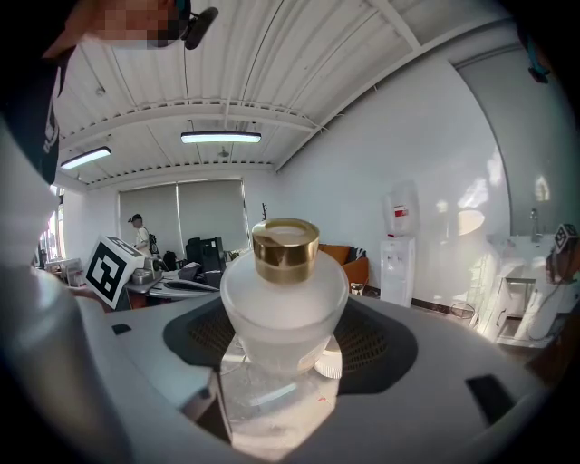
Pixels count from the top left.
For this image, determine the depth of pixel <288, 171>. It's 329.6 centimeters away.
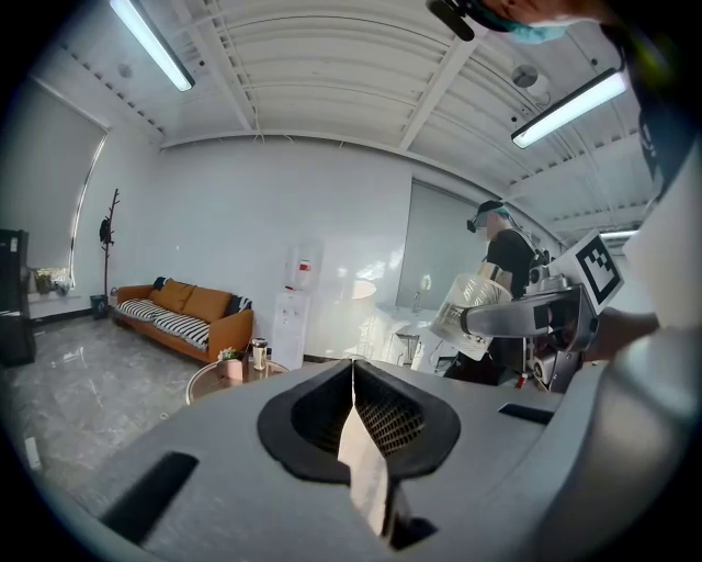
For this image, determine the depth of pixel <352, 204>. It's 180.7 centimeters away.
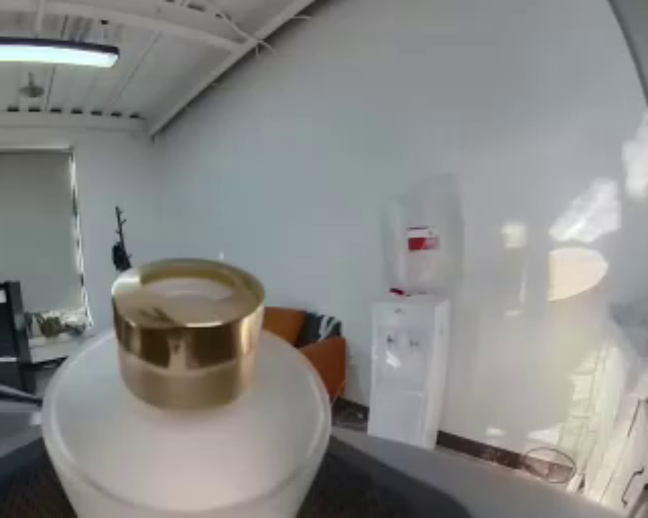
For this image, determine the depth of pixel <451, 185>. It's 157.4 centimeters away.
